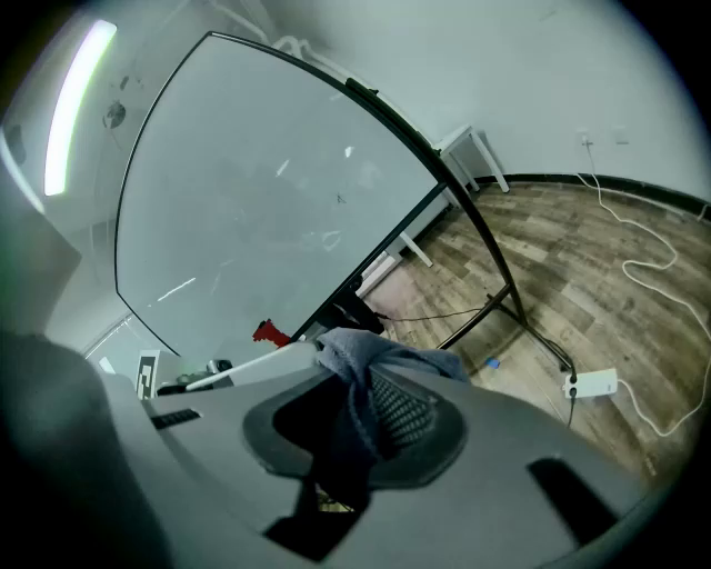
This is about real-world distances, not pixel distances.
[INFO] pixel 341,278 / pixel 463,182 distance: 72.4 inches
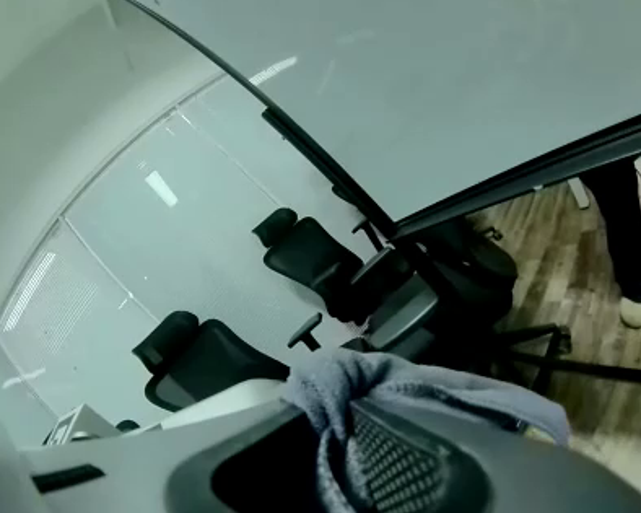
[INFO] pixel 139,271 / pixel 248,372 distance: 35.7 inches
